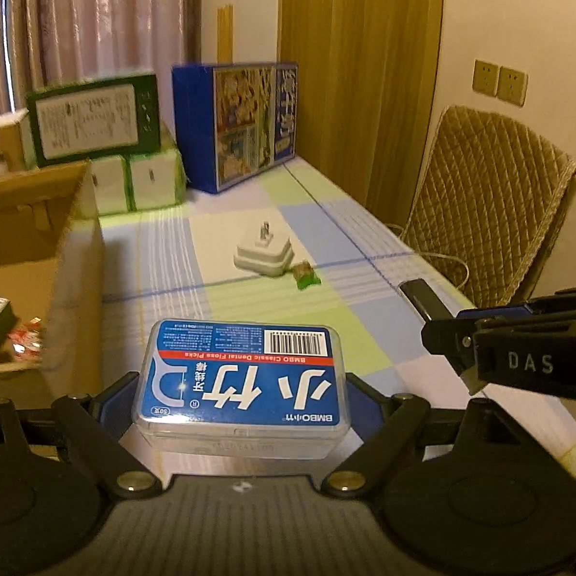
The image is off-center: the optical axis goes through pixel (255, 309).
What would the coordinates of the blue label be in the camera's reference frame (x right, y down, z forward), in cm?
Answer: (0.0, 3.3, 13.5)
